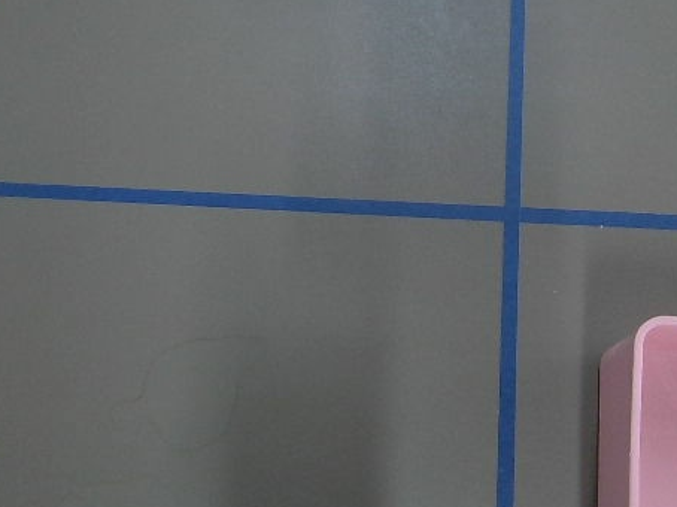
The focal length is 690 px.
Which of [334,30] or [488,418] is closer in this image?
[488,418]

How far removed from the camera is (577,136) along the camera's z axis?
17.80 inches

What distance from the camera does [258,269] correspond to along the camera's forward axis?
460mm

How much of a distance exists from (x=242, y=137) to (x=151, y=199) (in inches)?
2.95

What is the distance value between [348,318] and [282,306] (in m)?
0.044

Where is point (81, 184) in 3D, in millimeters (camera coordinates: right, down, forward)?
(-179, -49, 485)

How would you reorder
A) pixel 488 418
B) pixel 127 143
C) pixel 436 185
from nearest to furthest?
pixel 488 418
pixel 436 185
pixel 127 143

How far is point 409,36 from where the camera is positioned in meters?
0.478

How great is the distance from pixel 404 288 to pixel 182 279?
0.485ft

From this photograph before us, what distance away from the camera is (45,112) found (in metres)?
0.498

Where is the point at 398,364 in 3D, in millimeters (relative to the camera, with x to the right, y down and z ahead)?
(38, 70, 439)

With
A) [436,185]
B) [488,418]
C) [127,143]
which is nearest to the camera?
[488,418]

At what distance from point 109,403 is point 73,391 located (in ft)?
0.084

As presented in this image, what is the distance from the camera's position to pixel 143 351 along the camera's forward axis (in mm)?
459

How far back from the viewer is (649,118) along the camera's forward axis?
0.449 metres

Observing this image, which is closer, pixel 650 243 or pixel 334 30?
pixel 650 243

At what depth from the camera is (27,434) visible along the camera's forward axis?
1.502ft

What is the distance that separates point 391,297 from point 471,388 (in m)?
0.076

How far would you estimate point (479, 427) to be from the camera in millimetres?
427

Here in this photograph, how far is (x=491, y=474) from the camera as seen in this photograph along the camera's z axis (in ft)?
1.384

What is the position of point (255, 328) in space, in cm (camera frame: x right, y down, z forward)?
(-5.4, 4.9, 45.4)

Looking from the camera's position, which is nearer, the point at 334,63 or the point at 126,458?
the point at 126,458
